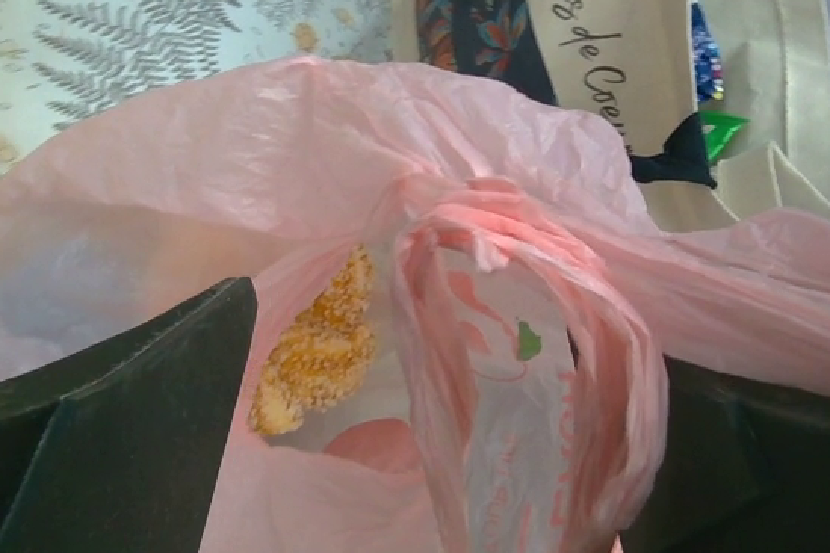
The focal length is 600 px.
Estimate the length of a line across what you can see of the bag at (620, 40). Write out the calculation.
Physical size ≈ 31.2 cm
Edges: (395, 49), (828, 33)
Size in pixels = sqrt((828 - 395)^2 + (49 - 33)^2) = 433 px
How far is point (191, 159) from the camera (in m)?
0.21
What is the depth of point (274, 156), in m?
0.21
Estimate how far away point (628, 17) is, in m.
0.32
